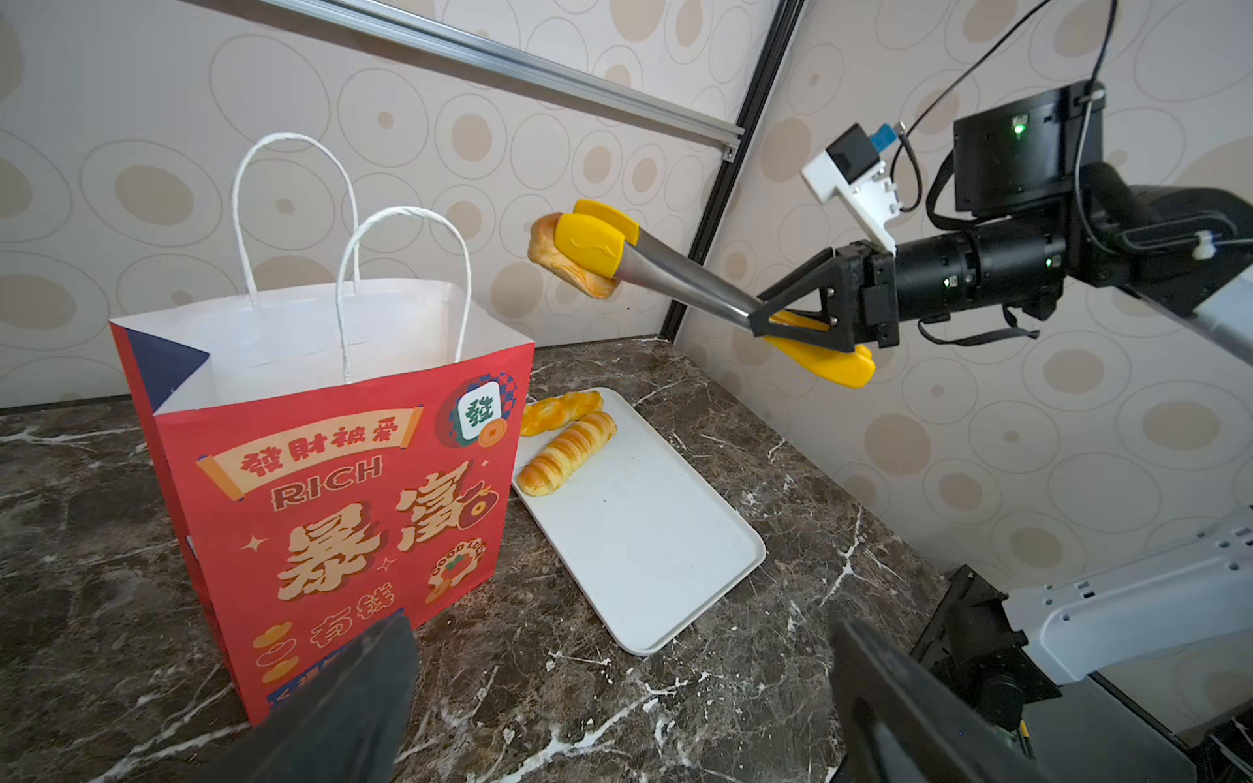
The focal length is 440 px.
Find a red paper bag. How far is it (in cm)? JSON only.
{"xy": [328, 406], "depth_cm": 22.3}
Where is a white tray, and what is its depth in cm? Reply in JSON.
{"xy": [654, 545], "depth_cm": 56.4}
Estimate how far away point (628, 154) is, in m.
0.782
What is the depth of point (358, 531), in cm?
28.3
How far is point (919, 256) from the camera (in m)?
0.324
